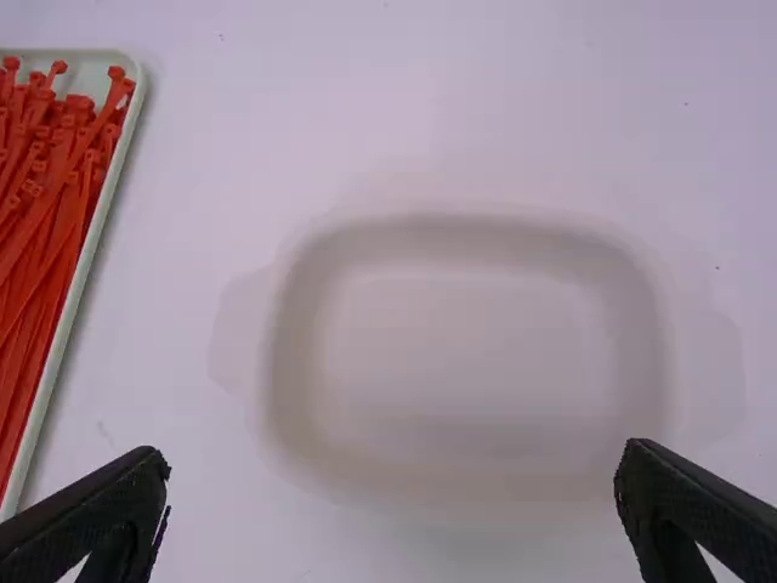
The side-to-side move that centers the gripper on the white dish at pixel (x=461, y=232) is 36 millimetres to the right.
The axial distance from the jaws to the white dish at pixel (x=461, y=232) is 171 millimetres.
